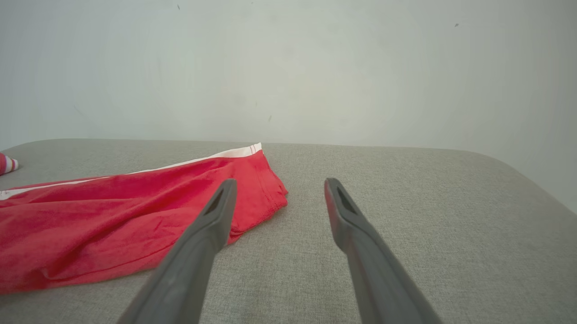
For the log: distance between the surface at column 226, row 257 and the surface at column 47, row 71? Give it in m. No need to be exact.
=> Around 0.77 m, point to point.
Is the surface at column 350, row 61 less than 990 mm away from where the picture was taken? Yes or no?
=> Yes.
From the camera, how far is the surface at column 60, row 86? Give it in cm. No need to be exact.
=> Roughly 58 cm.
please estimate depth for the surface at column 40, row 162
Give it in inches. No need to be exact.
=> 14 in.
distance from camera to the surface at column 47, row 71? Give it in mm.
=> Approximately 563 mm.
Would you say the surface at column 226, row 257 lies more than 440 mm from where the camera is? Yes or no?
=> No.
